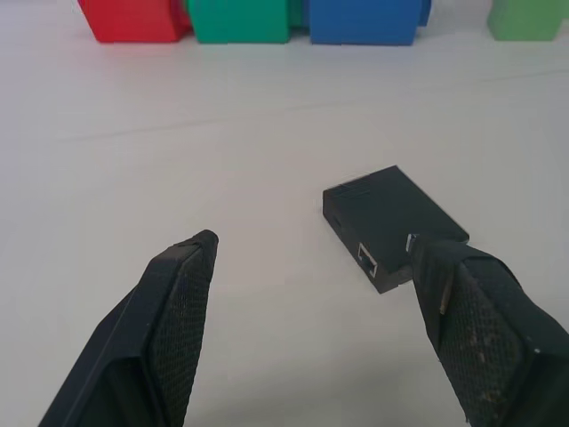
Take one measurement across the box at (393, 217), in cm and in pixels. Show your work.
Real size: about 4.9 cm
Opposite edges: (348, 250), (426, 194)
Size in the image = sqrt((426 - 348)^2 + (250 - 194)^2) = 96 px
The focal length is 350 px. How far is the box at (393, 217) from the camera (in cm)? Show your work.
Depth = focal length * real size / size in the image = 350 * 4.9 / 96 = 17.9 cm
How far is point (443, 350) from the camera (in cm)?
8.0
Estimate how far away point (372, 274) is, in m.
0.16
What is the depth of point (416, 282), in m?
0.10
